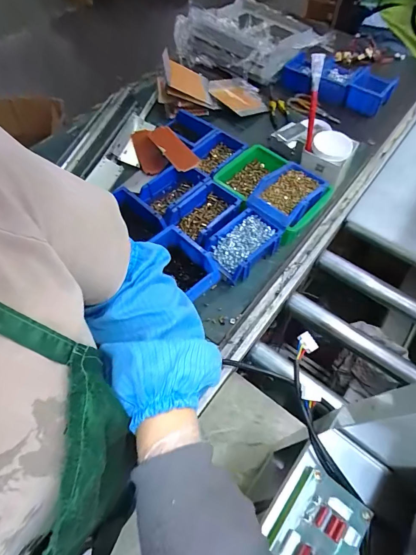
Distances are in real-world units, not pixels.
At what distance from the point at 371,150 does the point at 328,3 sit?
1.499 m

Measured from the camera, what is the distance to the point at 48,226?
0.235m

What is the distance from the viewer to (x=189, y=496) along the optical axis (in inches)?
9.23

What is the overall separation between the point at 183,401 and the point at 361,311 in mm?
920

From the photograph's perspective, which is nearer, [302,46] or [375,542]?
[375,542]

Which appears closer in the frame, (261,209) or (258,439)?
(258,439)

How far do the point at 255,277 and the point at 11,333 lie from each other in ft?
1.889

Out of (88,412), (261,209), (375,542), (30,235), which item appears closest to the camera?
(30,235)

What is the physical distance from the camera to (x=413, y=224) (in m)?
0.804

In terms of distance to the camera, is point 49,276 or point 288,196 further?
point 288,196

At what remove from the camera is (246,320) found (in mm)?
699

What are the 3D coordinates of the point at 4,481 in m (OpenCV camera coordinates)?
(-0.114, 0.114, 0.197)

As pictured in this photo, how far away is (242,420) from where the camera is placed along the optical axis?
60.7 cm

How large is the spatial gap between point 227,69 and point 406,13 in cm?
75.5

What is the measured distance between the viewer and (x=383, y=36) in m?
1.280

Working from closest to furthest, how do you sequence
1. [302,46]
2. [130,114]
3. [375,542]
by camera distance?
[375,542] < [130,114] < [302,46]

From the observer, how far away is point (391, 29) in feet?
3.986

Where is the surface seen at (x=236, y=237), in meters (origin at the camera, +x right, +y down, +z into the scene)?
(0.064, -0.088, 0.723)

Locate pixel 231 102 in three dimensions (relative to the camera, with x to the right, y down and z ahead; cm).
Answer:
(7.2, -53.1, 99.1)

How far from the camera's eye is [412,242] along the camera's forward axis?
0.812 metres

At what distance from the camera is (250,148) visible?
0.805 meters

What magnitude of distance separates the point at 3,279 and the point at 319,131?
0.792 metres

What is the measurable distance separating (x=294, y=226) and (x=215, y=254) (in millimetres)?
184
